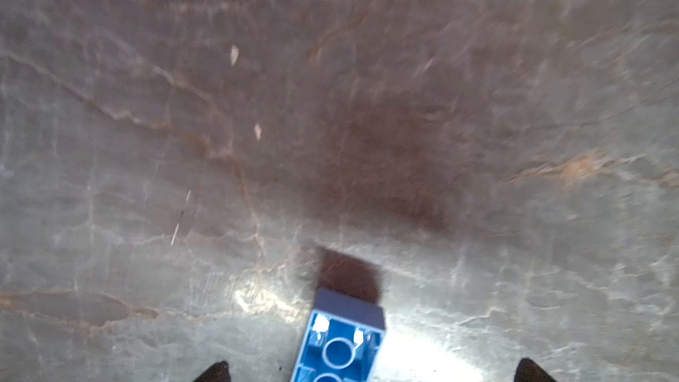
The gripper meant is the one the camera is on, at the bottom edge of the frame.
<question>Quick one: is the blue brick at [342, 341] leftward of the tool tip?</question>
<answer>Yep.</answer>
